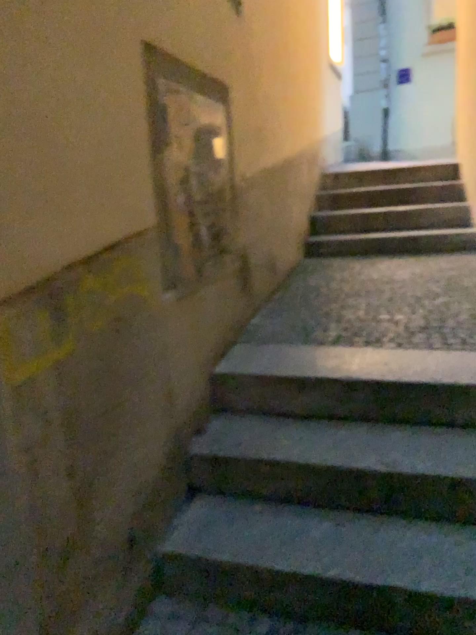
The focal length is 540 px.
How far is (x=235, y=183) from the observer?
2902mm

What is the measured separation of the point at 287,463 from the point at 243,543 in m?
0.30

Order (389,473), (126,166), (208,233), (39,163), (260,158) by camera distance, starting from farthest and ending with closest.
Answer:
(260,158) > (208,233) > (389,473) > (126,166) > (39,163)

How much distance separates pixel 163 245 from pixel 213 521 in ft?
3.21

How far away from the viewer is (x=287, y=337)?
2.60m

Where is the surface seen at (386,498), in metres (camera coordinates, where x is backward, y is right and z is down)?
(-1.75, 0.49, 0.61)

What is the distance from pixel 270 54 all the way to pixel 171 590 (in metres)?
3.44

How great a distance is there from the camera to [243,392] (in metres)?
2.14

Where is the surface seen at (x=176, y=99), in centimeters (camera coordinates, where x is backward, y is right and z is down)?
(-203, -23, -80)

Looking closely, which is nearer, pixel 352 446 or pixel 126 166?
pixel 126 166

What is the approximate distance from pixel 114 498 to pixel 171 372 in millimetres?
559

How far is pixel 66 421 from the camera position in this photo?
1330mm

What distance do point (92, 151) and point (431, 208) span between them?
146 inches

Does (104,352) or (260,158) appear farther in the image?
(260,158)

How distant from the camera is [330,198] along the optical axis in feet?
16.3

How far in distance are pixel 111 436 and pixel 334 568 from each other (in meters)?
0.77

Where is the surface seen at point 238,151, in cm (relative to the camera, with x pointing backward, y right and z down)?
(-294, 1, -87)

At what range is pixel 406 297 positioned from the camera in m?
3.05

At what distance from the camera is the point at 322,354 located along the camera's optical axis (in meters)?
2.33

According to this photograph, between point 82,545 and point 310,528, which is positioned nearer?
point 82,545

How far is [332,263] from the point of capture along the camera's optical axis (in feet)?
13.5

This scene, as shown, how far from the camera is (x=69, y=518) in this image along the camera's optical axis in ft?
4.42

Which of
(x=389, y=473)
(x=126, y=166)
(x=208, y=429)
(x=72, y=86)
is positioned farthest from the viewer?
(x=208, y=429)
